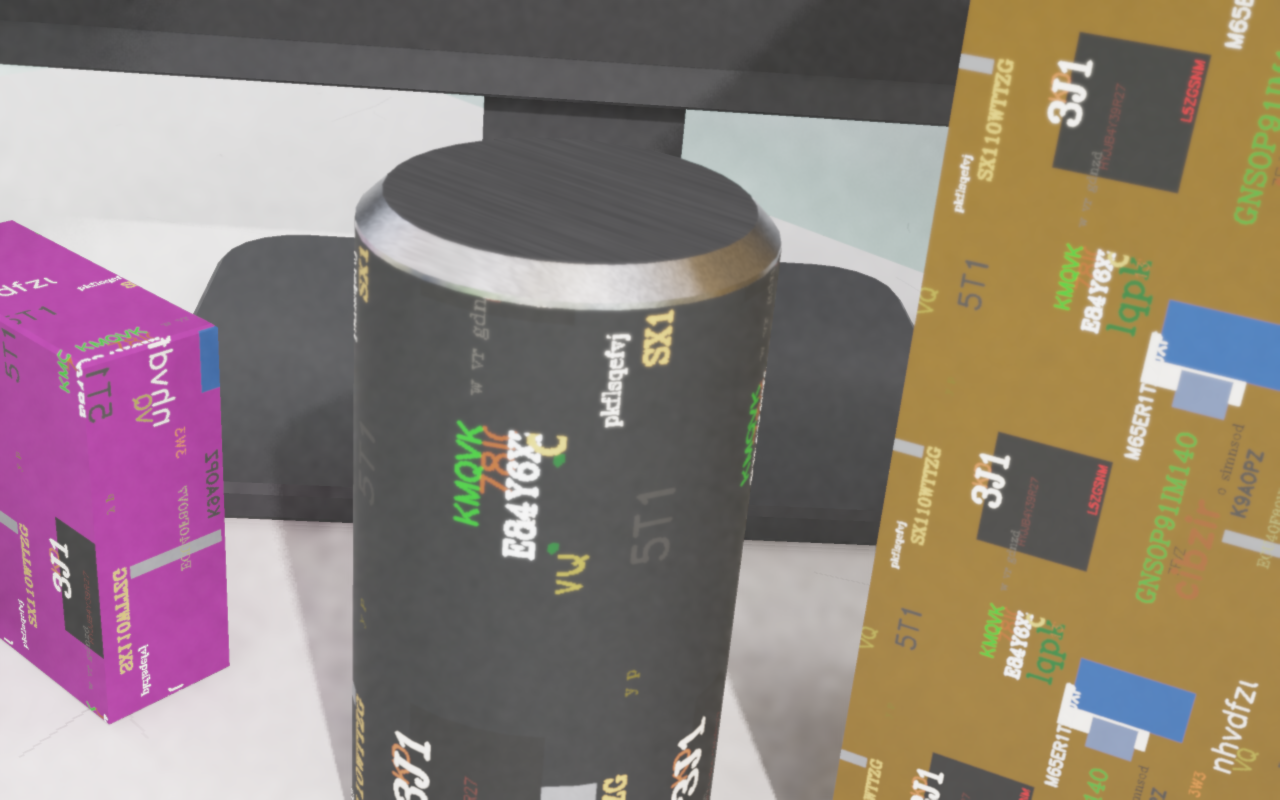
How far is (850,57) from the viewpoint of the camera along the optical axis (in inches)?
16.75

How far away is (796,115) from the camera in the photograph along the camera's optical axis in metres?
0.43

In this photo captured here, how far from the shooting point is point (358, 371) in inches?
9.79

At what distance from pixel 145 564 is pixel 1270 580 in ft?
0.66

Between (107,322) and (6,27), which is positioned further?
(6,27)

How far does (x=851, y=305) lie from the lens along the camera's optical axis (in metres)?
0.52

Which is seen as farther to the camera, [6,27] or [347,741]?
[6,27]

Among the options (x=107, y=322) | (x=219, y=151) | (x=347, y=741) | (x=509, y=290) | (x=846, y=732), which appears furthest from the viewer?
(x=219, y=151)

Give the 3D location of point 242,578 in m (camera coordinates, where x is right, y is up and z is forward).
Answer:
(-0.090, -0.040, 0.364)

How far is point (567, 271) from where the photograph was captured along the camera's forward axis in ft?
0.73

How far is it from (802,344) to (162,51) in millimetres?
199

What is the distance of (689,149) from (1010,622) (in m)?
0.52

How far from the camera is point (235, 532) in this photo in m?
0.38

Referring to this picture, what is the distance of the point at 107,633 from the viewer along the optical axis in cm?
30.5

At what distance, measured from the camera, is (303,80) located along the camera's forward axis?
1.380ft

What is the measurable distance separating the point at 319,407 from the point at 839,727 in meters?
0.17

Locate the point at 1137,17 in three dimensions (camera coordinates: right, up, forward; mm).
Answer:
(65, 50, 209)
